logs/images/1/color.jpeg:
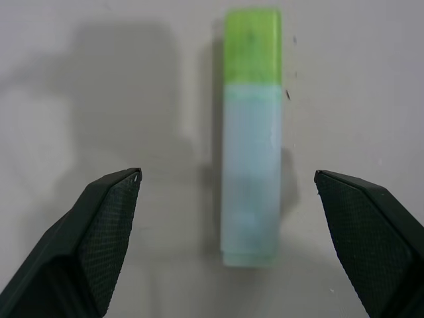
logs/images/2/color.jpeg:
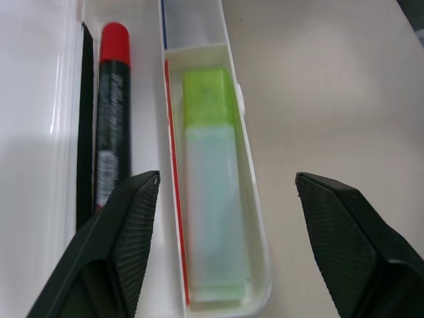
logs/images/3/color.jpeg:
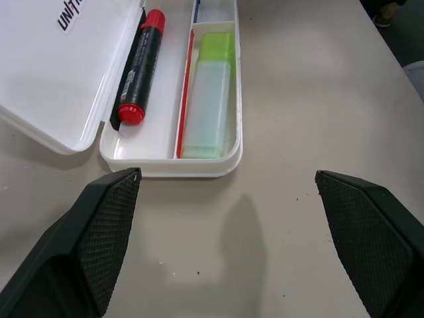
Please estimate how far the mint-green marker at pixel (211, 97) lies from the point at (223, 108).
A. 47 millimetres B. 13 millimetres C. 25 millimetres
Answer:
B. 13 millimetres
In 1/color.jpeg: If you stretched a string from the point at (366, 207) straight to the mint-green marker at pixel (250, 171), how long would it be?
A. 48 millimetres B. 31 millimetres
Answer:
A. 48 millimetres
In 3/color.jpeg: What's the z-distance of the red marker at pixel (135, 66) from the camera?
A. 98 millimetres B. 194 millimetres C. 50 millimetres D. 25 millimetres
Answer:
B. 194 millimetres
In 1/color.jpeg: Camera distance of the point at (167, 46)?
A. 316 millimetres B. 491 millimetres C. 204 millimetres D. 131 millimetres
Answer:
D. 131 millimetres
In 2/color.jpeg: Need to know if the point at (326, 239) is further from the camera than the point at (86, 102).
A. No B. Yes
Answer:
A. No
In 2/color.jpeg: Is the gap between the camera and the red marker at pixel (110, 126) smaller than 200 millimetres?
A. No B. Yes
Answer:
B. Yes
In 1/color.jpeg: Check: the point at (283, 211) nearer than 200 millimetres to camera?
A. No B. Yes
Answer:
B. Yes
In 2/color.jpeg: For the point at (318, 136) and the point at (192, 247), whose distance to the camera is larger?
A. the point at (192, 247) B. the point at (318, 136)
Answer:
B. the point at (318, 136)
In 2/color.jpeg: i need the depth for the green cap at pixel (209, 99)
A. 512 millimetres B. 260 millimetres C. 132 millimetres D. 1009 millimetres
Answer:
C. 132 millimetres
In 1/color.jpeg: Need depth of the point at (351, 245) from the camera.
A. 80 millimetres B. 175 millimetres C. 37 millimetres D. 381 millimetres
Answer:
A. 80 millimetres
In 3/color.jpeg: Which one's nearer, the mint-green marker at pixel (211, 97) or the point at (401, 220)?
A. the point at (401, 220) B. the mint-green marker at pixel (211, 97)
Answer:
A. the point at (401, 220)
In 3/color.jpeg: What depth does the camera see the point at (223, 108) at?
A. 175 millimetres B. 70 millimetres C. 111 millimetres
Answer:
A. 175 millimetres
